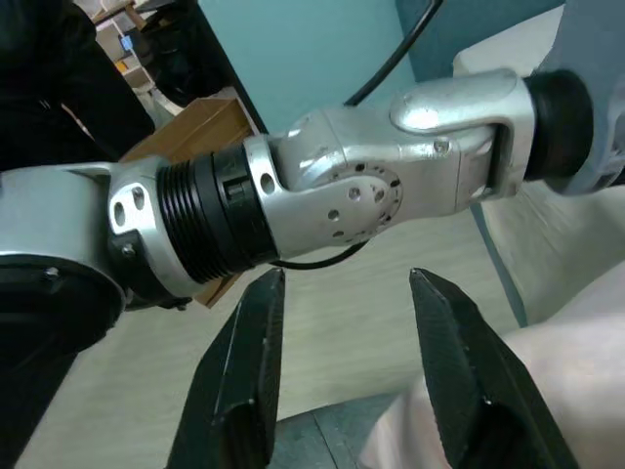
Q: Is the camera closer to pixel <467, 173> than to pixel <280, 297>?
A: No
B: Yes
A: A
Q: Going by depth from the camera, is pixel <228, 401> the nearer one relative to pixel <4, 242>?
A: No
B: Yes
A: B
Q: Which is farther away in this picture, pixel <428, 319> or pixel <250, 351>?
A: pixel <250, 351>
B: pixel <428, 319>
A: B
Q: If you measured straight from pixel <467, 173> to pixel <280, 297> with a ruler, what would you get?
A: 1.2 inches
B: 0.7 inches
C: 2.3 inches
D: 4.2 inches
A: D
